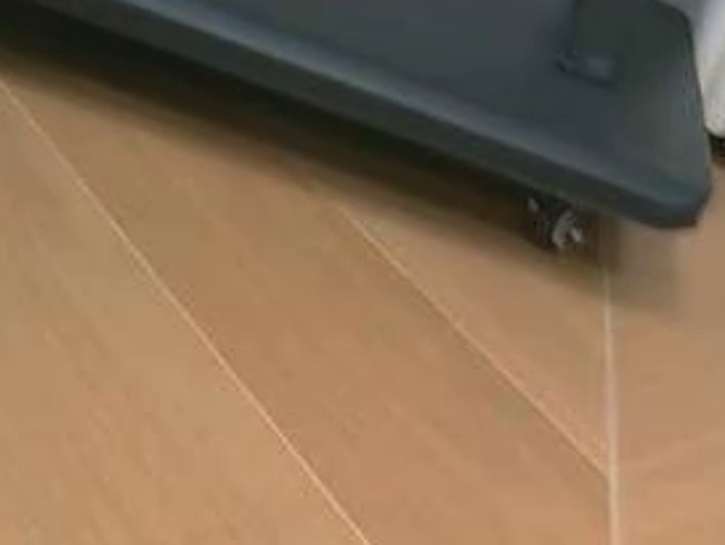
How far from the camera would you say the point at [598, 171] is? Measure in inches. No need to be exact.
approx. 23 in

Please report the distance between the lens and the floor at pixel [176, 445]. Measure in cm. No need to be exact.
approx. 43 cm

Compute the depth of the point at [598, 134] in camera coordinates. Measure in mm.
approx. 613 mm

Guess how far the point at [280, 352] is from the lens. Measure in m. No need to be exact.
approx. 0.50 m

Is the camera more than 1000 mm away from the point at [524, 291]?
no

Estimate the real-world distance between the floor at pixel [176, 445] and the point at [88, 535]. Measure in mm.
approx. 61 mm

